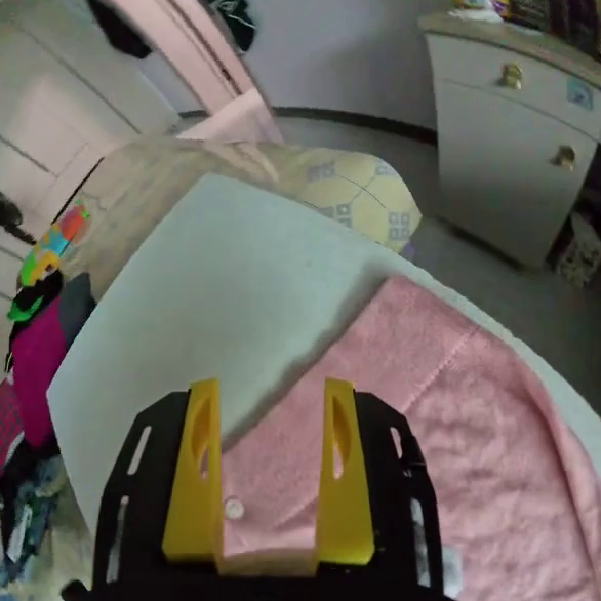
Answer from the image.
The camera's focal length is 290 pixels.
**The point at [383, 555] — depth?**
From where the picture was taken, the point at [383, 555] is about 4.6 cm away.

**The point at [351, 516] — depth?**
From where the picture was taken, the point at [351, 516] is about 5.5 cm away.

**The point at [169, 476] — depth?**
From where the picture was taken, the point at [169, 476] is about 6.2 cm away.

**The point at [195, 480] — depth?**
From where the picture was taken, the point at [195, 480] is about 6.2 cm away.

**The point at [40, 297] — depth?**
From where the picture was taken, the point at [40, 297] is about 67.8 cm away.

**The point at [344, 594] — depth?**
From where the picture was taken, the point at [344, 594] is about 3.3 cm away.

